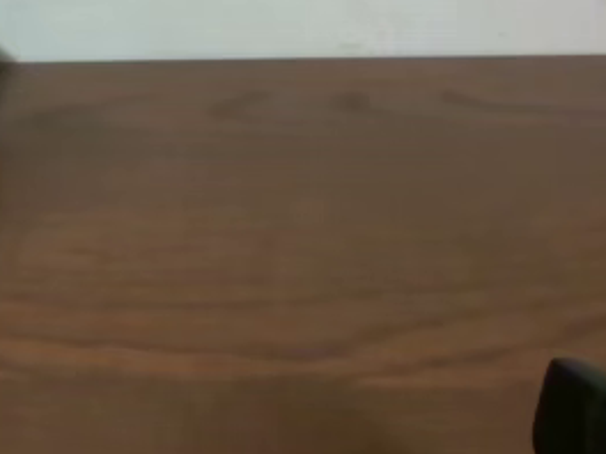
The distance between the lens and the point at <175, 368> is 329 mm.
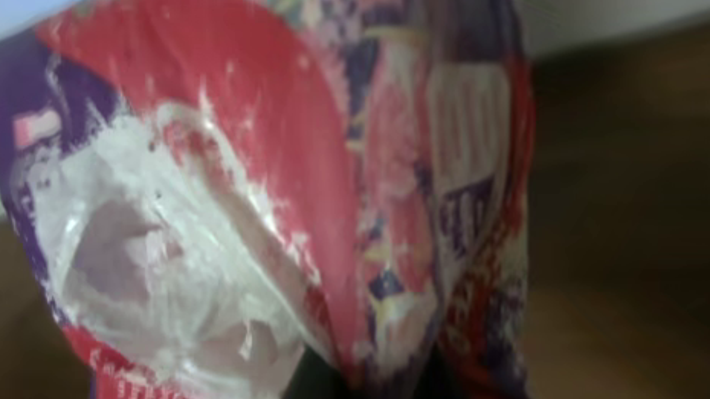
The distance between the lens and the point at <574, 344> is 219 mm.
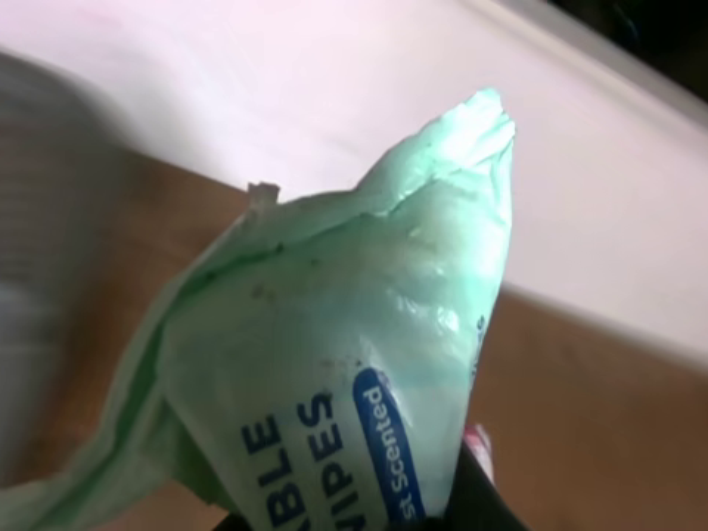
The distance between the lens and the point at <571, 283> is 794 mm.
